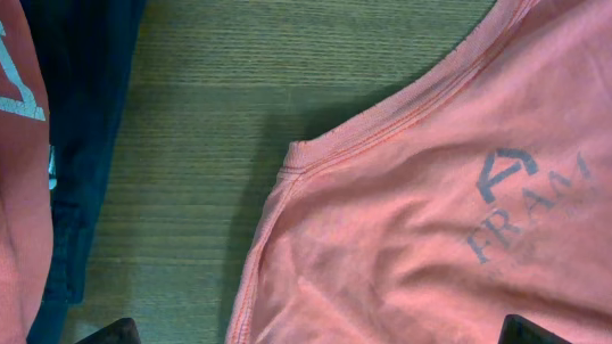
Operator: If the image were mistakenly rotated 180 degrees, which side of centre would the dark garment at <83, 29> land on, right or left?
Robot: right
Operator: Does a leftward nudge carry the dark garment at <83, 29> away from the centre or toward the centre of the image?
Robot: away from the centre
